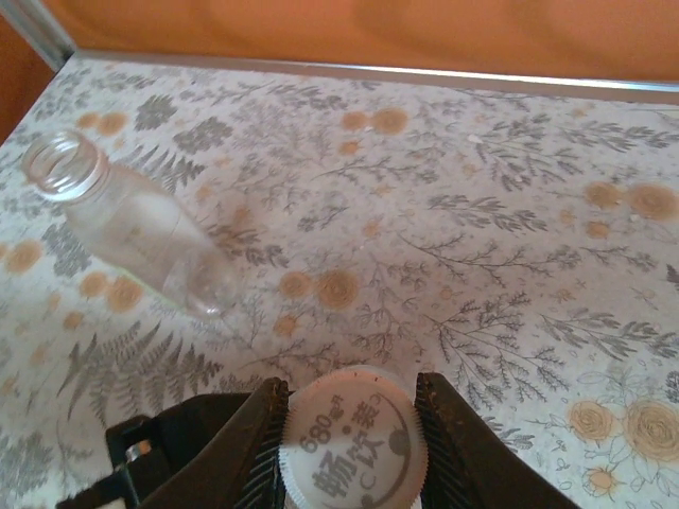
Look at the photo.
* **greater camera distance (the white ribbed cap near (353, 445), the open-necked bottle near (117, 217)):** the open-necked bottle
* **foreground pick, the surface at (584, 63) vs the surface at (39, 20):** the surface at (584, 63)
* **the surface at (168, 167) observed depth:** 479 millimetres
* **nearer item, the surface at (352, 396) vs the surface at (423, 146):** the surface at (352, 396)
* **proximity winner the surface at (41, 440) vs the surface at (536, 452):** the surface at (536, 452)
